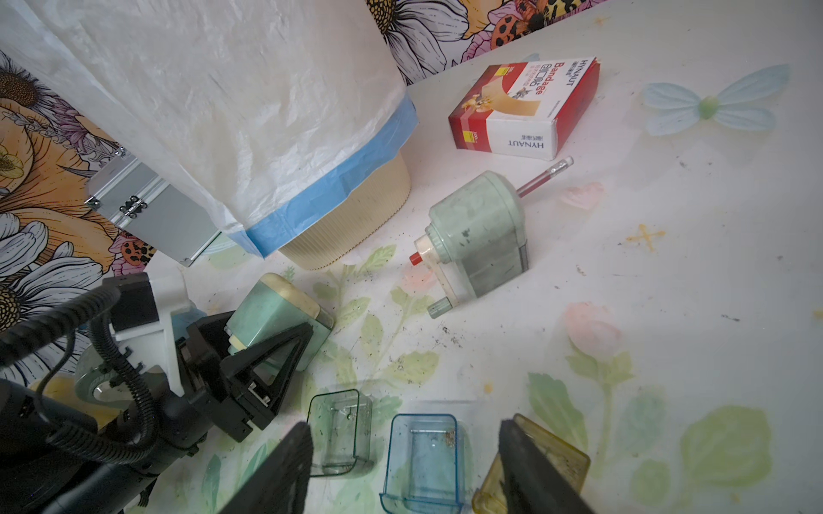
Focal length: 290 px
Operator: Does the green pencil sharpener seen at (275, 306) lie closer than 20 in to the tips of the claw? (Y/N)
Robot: Y
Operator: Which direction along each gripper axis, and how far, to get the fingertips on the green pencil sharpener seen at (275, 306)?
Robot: left 4.5 in, down 2.1 in, forward 6.0 in
